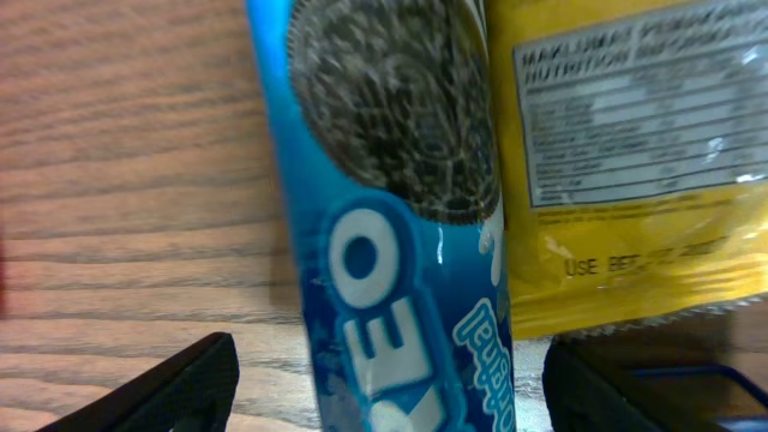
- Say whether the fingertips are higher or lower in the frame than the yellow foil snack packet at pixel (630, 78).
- lower
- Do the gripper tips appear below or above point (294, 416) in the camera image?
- above
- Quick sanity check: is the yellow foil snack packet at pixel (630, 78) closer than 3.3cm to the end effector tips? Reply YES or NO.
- NO
